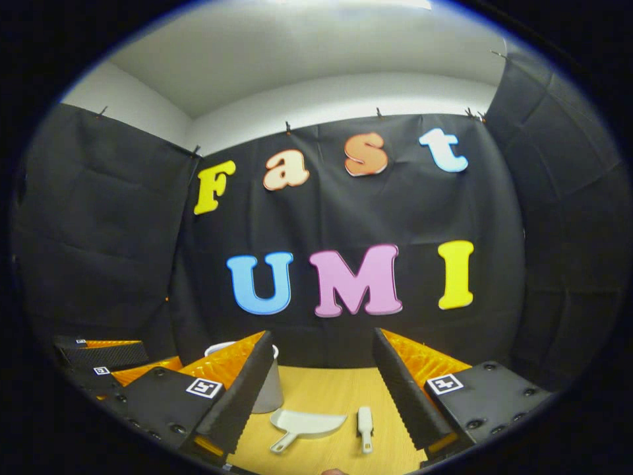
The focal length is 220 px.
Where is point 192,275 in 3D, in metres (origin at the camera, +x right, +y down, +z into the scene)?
(-0.480, 0.163, 0.706)

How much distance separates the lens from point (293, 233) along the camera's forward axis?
0.634m

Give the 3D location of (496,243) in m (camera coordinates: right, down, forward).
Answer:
(0.539, 0.014, 0.464)

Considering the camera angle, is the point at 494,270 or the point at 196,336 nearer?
the point at 494,270

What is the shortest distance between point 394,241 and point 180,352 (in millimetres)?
1045

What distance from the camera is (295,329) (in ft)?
1.930

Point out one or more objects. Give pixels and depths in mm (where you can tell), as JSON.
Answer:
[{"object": "grey ribbed garbage bin", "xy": [269, 390]}, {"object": "pale grey dustpan", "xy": [306, 423]}, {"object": "wooden desktop", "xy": [324, 388], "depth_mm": 493}, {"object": "small broom", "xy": [364, 424]}]

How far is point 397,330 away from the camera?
0.514m

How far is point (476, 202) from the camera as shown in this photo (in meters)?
0.498

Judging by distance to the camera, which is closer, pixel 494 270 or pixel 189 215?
pixel 494 270

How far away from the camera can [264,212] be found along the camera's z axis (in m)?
0.669

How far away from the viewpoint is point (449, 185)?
0.529 meters

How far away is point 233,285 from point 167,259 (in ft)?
1.253

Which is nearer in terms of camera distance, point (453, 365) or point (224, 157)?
point (453, 365)

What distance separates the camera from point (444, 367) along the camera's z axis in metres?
0.067

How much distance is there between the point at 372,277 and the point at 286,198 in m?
0.376

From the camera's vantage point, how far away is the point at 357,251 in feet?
1.893

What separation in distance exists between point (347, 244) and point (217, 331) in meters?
0.595
